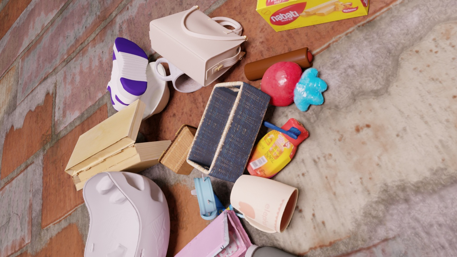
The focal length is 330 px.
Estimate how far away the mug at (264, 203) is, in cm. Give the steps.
Opposite edges: (230, 193), (293, 213)
Real span across the view ≈ 12.0 cm
Apparent span = √((293 − 230)² + (213 − 193)²) = 66 px
Depth = focal length × real span ÷ apparent span = 330 × 12.0 ÷ 66 = 60.0 cm
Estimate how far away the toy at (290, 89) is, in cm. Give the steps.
Opposite edges: (261, 86), (327, 86)
Real span across the view ≈ 13.1 cm
Apparent span = 327 − 261 = 66 px
Depth = focal length × real span ÷ apparent span = 330 × 13.1 ÷ 66 = 65.5 cm
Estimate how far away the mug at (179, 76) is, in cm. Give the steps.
Opposite edges: (155, 61), (195, 91)
Real span across the view ≈ 12.6 cm
Apparent span = √((195 − 155)² + (91 − 61)²) = 50 px
Depth = focal length × real span ÷ apparent span = 330 × 12.6 ÷ 50 = 83.2 cm
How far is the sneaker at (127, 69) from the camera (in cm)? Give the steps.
Opposite edges: (129, 40), (118, 111)
Real span across the view ≈ 19.5 cm
Apparent span = √((129 − 118)² + (111 − 40)²) = 72 px
Depth = focal length × real span ÷ apparent span = 330 × 19.5 ÷ 72 = 89.4 cm
